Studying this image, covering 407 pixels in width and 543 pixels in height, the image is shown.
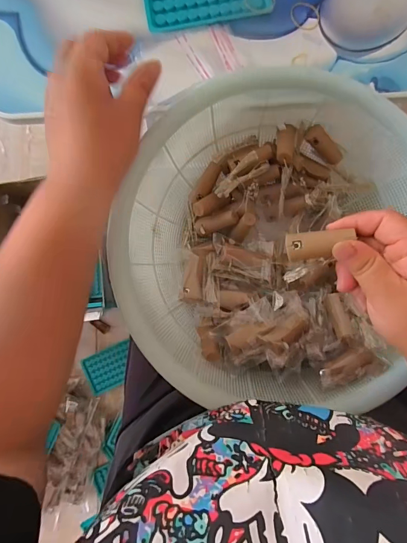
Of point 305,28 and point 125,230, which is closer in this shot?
point 125,230

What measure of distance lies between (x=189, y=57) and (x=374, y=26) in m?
0.204

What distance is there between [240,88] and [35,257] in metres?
0.241

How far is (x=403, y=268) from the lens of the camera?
0.223 m

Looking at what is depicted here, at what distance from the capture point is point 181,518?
194 millimetres

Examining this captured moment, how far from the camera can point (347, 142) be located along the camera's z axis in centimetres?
37.8

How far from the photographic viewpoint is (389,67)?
0.342 meters

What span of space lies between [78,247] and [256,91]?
0.767 ft

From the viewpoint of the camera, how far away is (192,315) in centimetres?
37.9

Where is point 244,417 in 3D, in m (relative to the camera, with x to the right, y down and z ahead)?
(0.031, 0.108, 0.256)

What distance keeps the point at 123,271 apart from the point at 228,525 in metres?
0.204

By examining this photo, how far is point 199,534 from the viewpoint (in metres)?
0.188

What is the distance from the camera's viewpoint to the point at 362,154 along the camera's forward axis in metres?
0.374

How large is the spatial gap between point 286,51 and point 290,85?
5.0 cm

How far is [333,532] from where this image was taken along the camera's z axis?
0.606 ft

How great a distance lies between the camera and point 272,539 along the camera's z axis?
0.623ft

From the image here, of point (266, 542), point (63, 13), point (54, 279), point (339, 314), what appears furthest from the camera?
point (63, 13)

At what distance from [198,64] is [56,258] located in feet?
0.844

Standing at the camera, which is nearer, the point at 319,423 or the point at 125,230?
the point at 319,423

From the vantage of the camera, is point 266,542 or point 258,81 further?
point 258,81

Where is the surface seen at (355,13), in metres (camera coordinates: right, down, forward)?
(0.164, -0.278, 0.346)

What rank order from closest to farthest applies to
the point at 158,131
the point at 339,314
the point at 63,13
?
the point at 158,131 → the point at 339,314 → the point at 63,13

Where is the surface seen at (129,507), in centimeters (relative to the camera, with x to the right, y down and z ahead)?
(-4.1, 13.1, 19.8)
